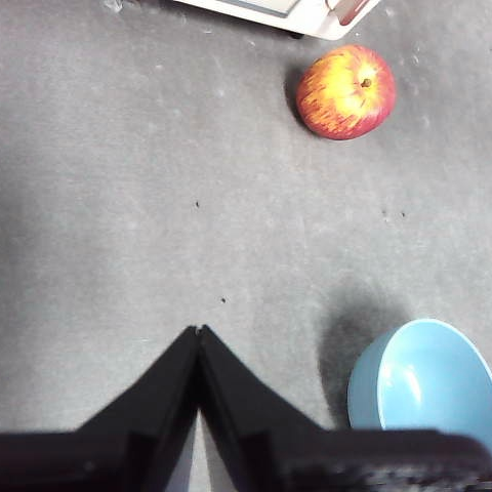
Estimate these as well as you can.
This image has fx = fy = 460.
The lateral and vertical move bringing the gripper in line with the blue bowl near <422, 376> is 18 cm to the right and 15 cm down.
The gap between the jaw tips and the apple near <345, 92> is about 32 cm.
Counting only the direction the gripper points, the blue bowl near <422, 376> is ahead of the jaw tips by 20 cm.
